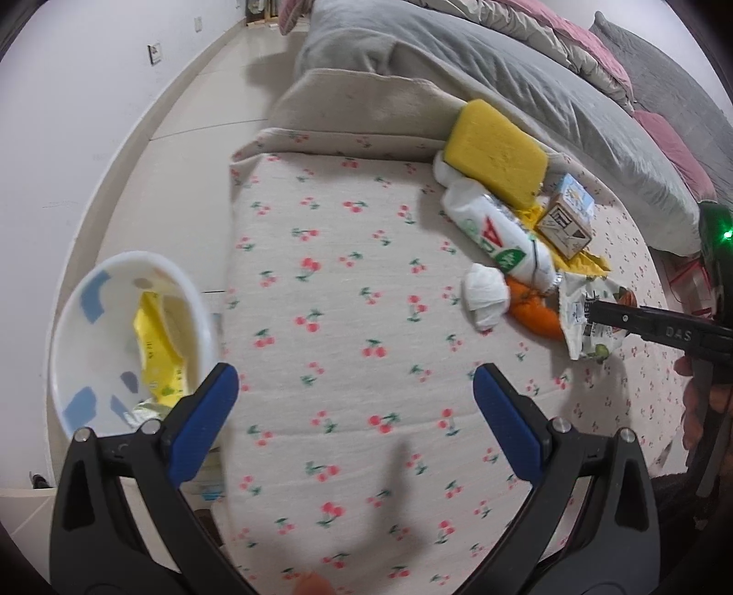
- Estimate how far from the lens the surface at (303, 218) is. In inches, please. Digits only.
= 8.0
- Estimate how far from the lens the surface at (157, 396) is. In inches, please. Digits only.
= 8.5
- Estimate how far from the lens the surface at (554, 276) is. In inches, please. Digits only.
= 7.1
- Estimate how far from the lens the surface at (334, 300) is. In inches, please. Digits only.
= 7.0
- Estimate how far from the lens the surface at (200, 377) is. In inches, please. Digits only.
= 5.9
